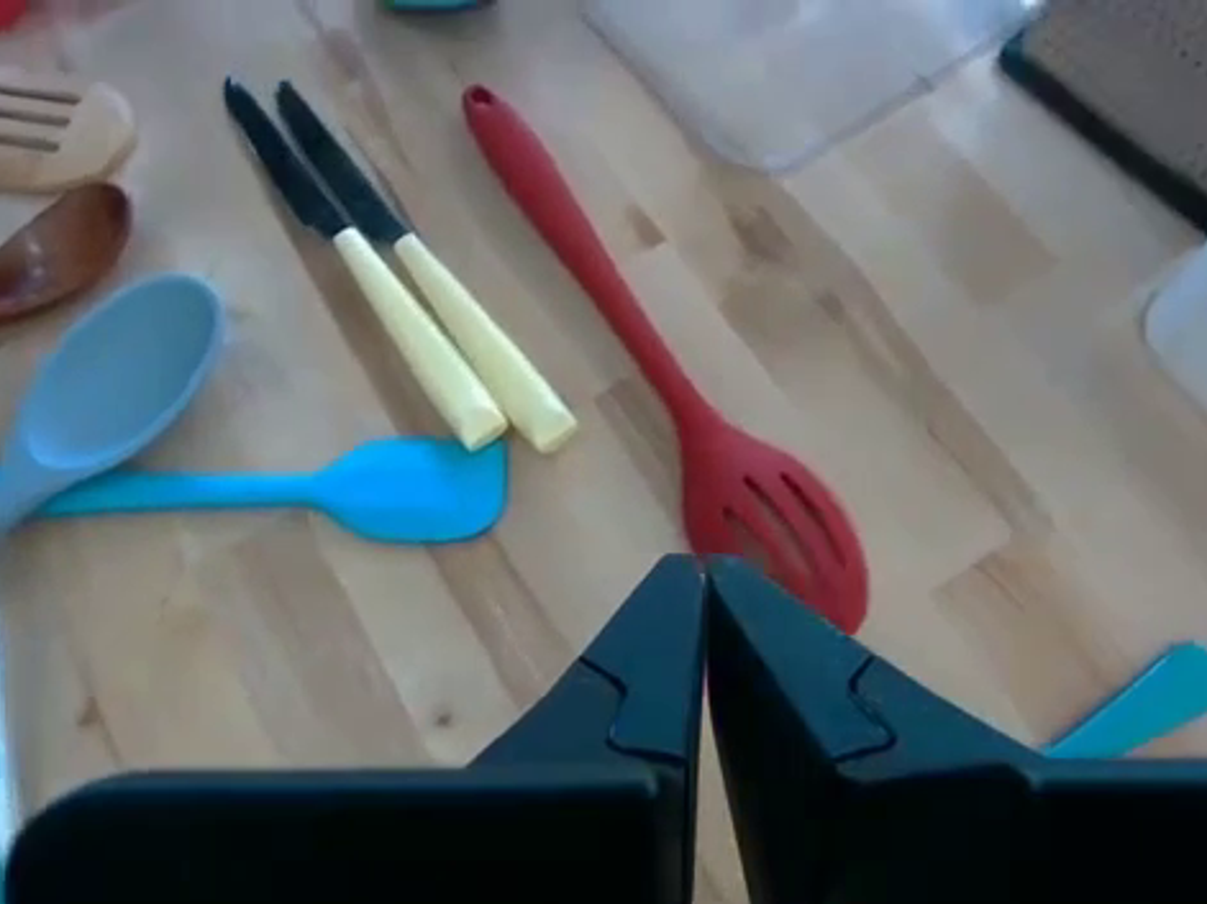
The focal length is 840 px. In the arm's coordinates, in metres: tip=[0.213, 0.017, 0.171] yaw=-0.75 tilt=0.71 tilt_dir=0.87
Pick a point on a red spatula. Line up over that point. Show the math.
Red spatula: pixel (762, 510)
Where the gripper would land: (694, 693)
Error right in the image ≈ 0.024 m
Error up in the image ≈ 0.061 m
Image right, in the arm's axes = (cos(yaw), sin(yaw)) = (cos(-0.75), sin(-0.75)) = (0.732, -0.682)
Image up, in the arm's axes = (-sin(yaw), cos(yaw)) = (0.682, 0.732)
Move = error right × image right + error up × image up = 0.024 × (0.732, -0.682) + 0.061 × (0.682, 0.732) = (0.059, 0.028) m
New position = tip + move = (0.213, 0.017) + (0.059, 0.028) = (0.272, 0.045) m
Length of the move = √(0.059² + 0.028²) = 0.065 m
Lined up already (within 0.02 m)? 0.065 ≥ 0.02, so no
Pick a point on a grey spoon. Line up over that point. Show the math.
Grey spoon: pixel (124, 370)
Where the gripper would land: (694, 693)
Error right in the image ≈ -0.204 m
Error up in the image ≈ 0.111 m
Image right, in the arm's axes = (cos(yaw), sin(yaw)) = (cos(-0.75), sin(-0.75)) = (0.732, -0.682)
Image up, in the arm's axes = (-sin(yaw), cos(yaw)) = (0.682, 0.732)
Move = error right × image right + error up × image up = -0.204 × (0.732, -0.682) + 0.111 × (0.682, 0.732) = (-0.074, 0.220) m
New position = tip + move = (0.213, 0.017) + (-0.074, 0.220) = (0.139, 0.237) m
Length of the move = √((-0.074)² + 0.220²) = 0.232 m
Lined up already (within 0.02 m)? 0.232 ≥ 0.02, so no
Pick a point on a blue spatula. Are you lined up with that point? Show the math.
Blue spatula: pixel (416, 490)
Where the gripper would land: (694, 693)
Error right in the image ≈ -0.099 m
Error up in the image ≈ 0.069 m
Image right, in the arm's axes = (cos(yaw), sin(yaw)) = (cos(-0.75), sin(-0.75)) = (0.732, -0.682)
Image up, in the arm's axes = (-sin(yaw), cos(yaw)) = (0.682, 0.732)
Move = error right × image right + error up × image up = -0.099 × (0.732, -0.682) + 0.069 × (0.682, 0.732) = (-0.025, 0.118) m
New position = tip + move = (0.213, 0.017) + (-0.025, 0.118) = (0.188, 0.135) m
Length of the move = √((-0.025)² + 0.118²) = 0.121 m
Lined up (within 0.02 m)? 0.121 ≥ 0.02, so no
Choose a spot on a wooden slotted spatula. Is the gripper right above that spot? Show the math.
Wooden slotted spatula: pixel (29, 131)
Where the gripper would land: (694, 693)
Error right in the image ≈ -0.278 m
Error up in the image ≈ 0.228 m
Image right, in the arm's axes = (cos(yaw), sin(yaw)) = (cos(-0.75), sin(-0.75)) = (0.732, -0.682)
Image up, in the arm's axes = (-sin(yaw), cos(yaw)) = (0.682, 0.732)
Move = error right × image right + error up × image up = -0.278 × (0.732, -0.682) + 0.228 × (0.682, 0.732) = (-0.048, 0.356) m
New position = tip + move = (0.213, 0.017) + (-0.048, 0.356) = (0.165, 0.373) m
Length of the move = √((-0.048)² + 0.356²) = 0.359 m
Lined up (within 0.02 m)? 0.359 ≥ 0.02, so no
